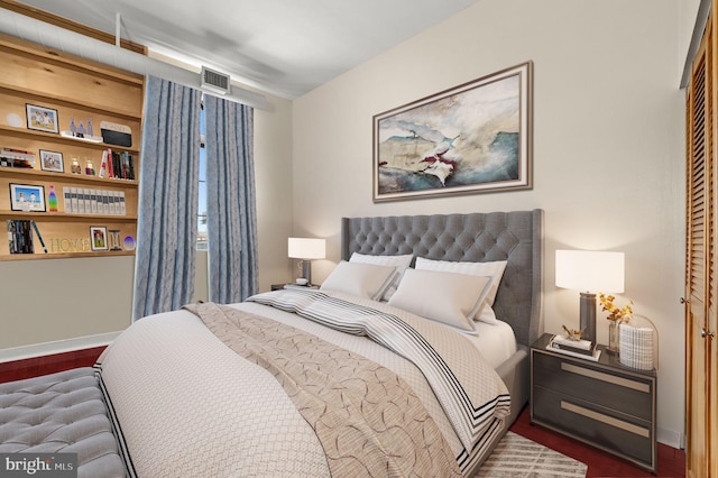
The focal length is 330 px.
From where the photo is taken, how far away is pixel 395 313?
1793mm

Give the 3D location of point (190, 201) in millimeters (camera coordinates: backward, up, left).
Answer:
(-3562, 403, 1808)

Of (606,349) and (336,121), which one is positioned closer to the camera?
(606,349)

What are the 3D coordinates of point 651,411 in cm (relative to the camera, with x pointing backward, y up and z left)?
(-159, -82, -140)

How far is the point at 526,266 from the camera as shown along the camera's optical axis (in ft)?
7.36

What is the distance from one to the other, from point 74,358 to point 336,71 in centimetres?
376

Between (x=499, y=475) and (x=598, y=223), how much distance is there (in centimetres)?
153

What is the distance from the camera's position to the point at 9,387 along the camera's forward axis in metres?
1.42

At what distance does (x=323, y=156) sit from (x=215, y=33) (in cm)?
157

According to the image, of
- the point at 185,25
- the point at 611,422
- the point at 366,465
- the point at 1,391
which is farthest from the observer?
the point at 185,25

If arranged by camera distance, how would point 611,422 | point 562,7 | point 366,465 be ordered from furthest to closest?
point 562,7 > point 611,422 > point 366,465

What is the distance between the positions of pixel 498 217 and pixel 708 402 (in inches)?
59.1

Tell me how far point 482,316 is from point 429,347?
874mm

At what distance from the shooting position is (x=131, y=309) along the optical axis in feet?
11.1

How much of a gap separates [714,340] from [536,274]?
4.12 feet

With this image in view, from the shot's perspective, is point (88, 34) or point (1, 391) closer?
point (1, 391)

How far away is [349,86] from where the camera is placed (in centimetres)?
367

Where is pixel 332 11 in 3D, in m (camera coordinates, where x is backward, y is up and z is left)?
(-2.72, 1.86, 0.22)

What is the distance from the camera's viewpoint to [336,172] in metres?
3.83

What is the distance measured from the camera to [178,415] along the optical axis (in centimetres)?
102

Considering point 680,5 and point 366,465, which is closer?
point 366,465

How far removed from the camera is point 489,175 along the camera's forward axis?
8.24 feet

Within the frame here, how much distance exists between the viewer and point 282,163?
14.4 ft
